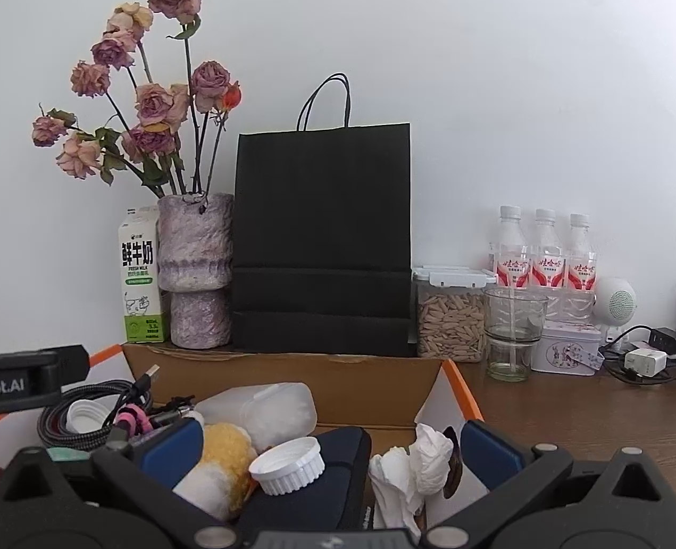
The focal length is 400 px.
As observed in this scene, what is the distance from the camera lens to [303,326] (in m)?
0.552

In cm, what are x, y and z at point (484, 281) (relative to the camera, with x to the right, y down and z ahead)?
(19.7, 0.6, 50.8)

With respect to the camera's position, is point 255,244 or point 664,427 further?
point 255,244

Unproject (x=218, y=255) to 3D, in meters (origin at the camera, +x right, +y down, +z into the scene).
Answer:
(-0.180, -0.031, 0.582)

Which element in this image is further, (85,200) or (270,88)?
(85,200)

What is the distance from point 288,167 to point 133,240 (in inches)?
11.46

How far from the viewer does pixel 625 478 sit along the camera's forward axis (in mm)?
63

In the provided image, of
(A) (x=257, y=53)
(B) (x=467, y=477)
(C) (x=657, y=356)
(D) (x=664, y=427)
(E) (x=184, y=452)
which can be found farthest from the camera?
(A) (x=257, y=53)

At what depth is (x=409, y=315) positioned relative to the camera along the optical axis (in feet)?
1.724

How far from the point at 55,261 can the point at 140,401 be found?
2.455 feet

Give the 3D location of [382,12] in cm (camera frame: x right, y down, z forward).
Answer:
(7.8, -47.4, 59.3)

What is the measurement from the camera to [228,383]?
1.169 feet

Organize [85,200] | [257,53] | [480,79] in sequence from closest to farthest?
[480,79] < [257,53] < [85,200]

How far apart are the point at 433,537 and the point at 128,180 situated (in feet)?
2.684

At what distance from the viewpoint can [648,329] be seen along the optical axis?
55.4 cm

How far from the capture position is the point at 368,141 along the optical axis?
0.519m

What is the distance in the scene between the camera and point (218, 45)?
64.3 cm

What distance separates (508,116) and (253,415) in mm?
598

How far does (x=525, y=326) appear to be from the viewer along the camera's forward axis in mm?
462

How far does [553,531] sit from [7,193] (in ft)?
3.948

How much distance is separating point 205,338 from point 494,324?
430mm

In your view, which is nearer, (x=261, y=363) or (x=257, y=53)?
(x=261, y=363)

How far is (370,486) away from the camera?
0.218 metres
